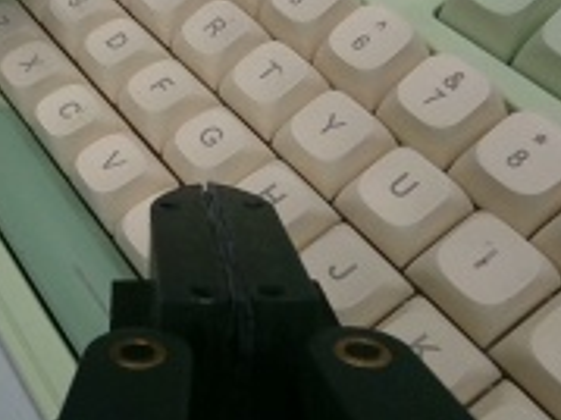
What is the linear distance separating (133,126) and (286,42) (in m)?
0.039

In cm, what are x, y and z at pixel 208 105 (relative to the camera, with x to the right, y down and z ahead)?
(-1.6, -2.2, 14.4)

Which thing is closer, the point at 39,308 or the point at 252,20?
the point at 39,308

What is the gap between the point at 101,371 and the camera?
2.50 inches

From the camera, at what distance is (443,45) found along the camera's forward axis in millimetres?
148

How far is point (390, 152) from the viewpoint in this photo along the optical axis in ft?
0.435

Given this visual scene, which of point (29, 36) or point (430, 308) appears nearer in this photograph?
point (430, 308)

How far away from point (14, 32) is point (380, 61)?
3.48 inches

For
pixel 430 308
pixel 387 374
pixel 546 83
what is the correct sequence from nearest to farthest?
pixel 387 374 < pixel 430 308 < pixel 546 83

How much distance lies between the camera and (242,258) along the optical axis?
8.3 cm

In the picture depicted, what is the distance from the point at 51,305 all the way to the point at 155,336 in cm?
6.5

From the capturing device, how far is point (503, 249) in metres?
0.122

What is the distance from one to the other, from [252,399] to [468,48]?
9.9 centimetres

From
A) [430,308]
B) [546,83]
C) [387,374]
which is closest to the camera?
[387,374]

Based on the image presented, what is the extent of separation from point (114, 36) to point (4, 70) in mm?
28

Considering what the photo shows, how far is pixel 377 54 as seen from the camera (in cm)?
14.1

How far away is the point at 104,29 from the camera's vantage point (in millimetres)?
157

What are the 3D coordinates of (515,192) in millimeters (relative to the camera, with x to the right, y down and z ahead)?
(39, -3, 125)

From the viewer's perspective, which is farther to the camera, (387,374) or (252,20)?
(252,20)

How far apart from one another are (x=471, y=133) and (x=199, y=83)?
0.056 metres

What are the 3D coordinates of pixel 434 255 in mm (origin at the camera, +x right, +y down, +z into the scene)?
(25, 8, 123)

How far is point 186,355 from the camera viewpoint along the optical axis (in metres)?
0.068

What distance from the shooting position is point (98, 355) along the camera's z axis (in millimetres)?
66
